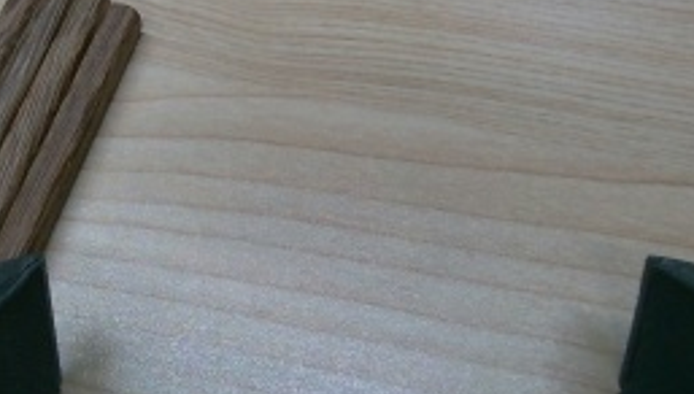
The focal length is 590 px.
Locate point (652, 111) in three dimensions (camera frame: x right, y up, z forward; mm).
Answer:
(63, 17, 130)

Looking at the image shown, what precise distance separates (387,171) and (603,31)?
6.4 centimetres

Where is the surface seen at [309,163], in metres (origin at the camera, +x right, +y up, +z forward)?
(-0.008, 0.007, 0.116)

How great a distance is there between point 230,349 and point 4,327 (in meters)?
0.040

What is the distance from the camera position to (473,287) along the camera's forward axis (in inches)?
4.18

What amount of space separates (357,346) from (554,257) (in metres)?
0.040

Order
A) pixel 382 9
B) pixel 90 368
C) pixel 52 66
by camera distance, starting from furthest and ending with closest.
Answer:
1. pixel 382 9
2. pixel 52 66
3. pixel 90 368

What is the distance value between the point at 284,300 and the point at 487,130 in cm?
5.5

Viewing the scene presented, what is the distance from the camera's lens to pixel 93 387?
91mm

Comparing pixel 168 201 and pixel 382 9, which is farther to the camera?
pixel 382 9

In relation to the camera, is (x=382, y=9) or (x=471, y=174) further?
(x=382, y=9)

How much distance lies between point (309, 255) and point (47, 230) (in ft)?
0.157

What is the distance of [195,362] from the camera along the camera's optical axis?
9.4 centimetres

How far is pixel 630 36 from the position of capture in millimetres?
141

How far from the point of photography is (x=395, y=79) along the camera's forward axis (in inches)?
5.07

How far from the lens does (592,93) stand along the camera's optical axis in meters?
0.131

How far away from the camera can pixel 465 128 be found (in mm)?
124

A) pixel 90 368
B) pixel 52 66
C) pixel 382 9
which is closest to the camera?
pixel 90 368

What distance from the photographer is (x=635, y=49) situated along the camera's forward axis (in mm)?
138

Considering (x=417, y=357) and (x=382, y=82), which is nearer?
(x=417, y=357)

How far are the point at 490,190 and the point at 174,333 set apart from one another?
65mm

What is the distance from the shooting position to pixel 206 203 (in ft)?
0.360

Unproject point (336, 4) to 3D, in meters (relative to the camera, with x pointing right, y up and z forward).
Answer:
(-0.003, 0.044, 0.139)
